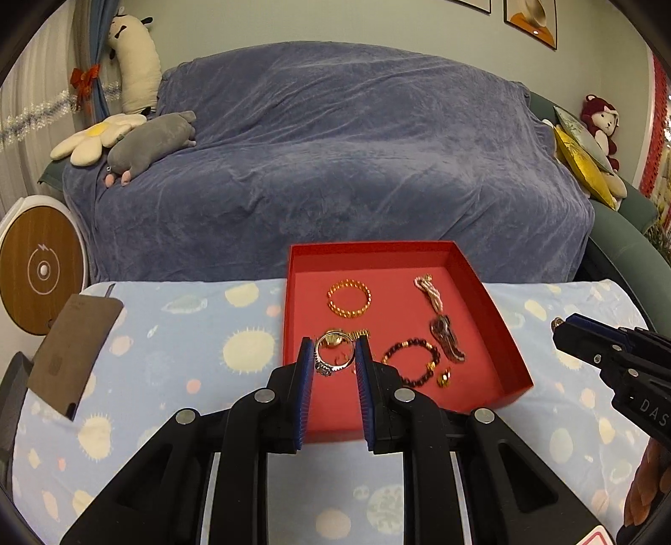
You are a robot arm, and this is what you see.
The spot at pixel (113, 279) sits 787 millimetres from the camera.
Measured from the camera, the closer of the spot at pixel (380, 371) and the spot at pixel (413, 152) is the spot at pixel (380, 371).
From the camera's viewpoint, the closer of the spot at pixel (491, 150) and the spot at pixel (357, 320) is the spot at pixel (357, 320).
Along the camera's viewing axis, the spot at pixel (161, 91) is 936 millimetres out.
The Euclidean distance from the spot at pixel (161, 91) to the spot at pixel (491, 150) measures 1685 millimetres.
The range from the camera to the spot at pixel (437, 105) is 929 millimetres.
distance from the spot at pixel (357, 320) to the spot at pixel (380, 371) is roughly 226 millimetres
